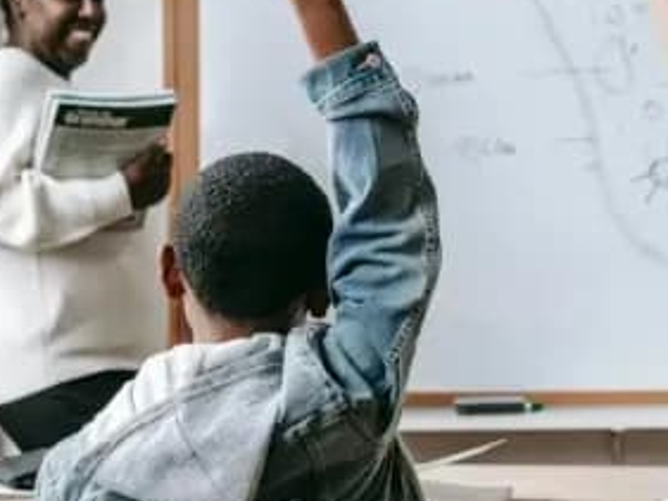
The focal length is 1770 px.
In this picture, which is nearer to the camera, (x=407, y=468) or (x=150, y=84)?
(x=407, y=468)

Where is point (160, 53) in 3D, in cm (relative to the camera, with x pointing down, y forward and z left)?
(-37, 332, 32)

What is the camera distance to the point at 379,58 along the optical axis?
150cm

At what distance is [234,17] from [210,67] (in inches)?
4.0

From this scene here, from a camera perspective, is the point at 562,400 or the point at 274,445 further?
the point at 562,400

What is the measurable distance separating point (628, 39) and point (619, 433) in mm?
723

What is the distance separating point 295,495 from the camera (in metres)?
1.51

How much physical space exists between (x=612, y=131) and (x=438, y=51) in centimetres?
35

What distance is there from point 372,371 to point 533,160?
5.88ft

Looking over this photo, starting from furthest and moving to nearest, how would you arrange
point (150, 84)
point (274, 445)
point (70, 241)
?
point (150, 84) > point (70, 241) > point (274, 445)

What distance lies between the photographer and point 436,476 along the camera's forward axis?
2.31m

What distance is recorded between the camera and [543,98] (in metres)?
3.22

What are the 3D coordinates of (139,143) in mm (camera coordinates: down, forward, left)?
(-169, 2818, 306)

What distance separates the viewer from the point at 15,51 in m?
2.90

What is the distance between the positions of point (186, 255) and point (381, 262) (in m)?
0.19

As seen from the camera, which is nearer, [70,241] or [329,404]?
[329,404]

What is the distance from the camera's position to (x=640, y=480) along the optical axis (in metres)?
2.21

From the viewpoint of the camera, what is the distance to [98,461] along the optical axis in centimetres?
150

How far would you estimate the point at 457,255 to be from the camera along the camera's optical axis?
10.7 ft

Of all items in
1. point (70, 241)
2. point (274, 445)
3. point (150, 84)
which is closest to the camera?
point (274, 445)

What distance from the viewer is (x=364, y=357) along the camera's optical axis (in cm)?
148

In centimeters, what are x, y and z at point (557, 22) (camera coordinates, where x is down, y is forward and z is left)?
(-42, 321, -41)
